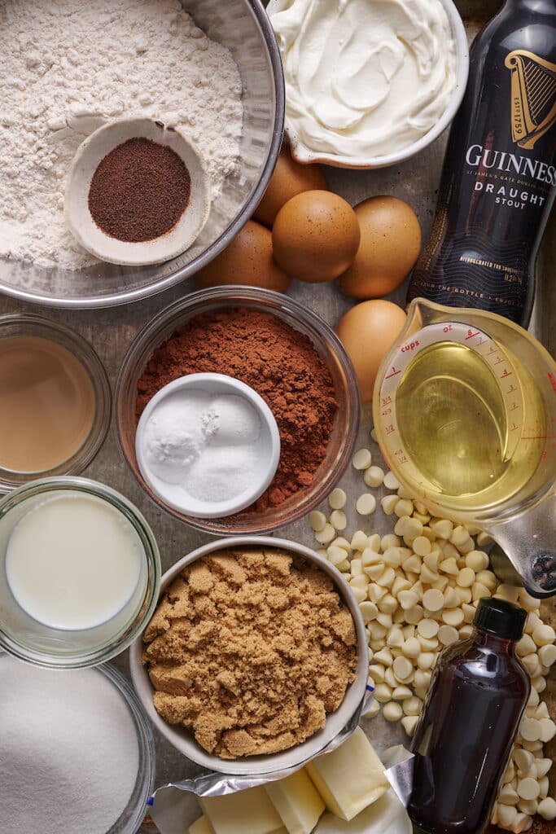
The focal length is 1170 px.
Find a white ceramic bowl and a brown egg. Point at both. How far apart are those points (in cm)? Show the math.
White ceramic bowl: pixel (287, 755), depth: about 56.9 cm
Brown egg: pixel (383, 248), depth: about 59.8 cm
Offset across the image: about 25.5 cm
Depth offset = 59.8 - 56.9 = 2.9 cm
Total distance = sqrt(offset across the image^2 + depth offset^2) = sqrt(25.5^2 + 2.9^2) = 25.7 cm
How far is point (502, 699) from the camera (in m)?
0.58
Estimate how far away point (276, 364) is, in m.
0.58
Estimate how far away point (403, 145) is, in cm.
60.0
